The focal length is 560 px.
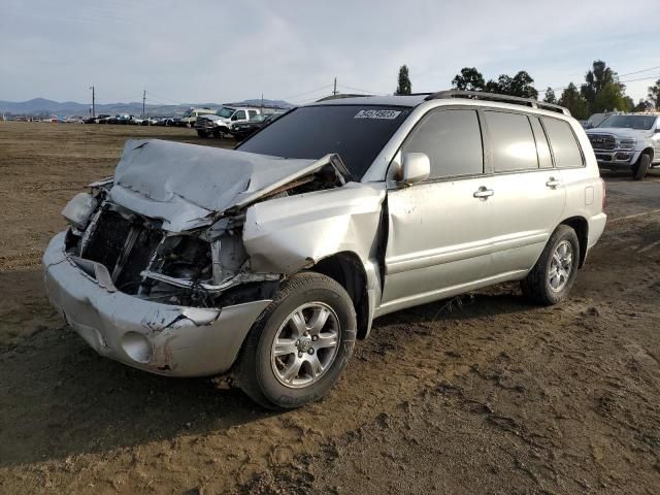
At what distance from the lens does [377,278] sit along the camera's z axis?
353cm

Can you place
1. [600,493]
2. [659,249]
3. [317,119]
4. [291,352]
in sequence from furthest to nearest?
[659,249]
[317,119]
[291,352]
[600,493]

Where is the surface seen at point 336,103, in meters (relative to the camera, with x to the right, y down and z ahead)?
(0.05, -1.17, 4.54)

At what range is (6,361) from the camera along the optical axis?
3553 millimetres

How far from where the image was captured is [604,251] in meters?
7.49

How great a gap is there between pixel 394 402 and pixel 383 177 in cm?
139

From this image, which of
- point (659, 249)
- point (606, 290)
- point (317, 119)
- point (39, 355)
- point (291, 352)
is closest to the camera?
point (291, 352)

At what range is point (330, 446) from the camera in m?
2.88

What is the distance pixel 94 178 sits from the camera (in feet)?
38.4

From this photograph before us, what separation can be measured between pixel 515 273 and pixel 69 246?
3.45 meters

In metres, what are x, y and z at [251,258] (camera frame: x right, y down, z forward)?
(-0.40, 0.06, 2.85)

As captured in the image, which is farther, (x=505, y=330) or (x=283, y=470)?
(x=505, y=330)

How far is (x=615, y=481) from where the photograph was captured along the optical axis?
270 centimetres

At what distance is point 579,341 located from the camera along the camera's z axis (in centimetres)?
437

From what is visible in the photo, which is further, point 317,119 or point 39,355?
point 317,119

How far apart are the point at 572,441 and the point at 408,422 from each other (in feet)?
2.88

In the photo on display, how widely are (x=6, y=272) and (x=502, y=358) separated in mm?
4420

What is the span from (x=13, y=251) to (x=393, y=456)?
16.1 feet

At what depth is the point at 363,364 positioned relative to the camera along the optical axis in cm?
381

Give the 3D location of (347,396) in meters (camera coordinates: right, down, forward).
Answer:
(0.10, 0.90, 3.38)

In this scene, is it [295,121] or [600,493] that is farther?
[295,121]

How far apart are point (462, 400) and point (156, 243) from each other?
2.02 metres

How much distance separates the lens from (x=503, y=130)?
14.9ft
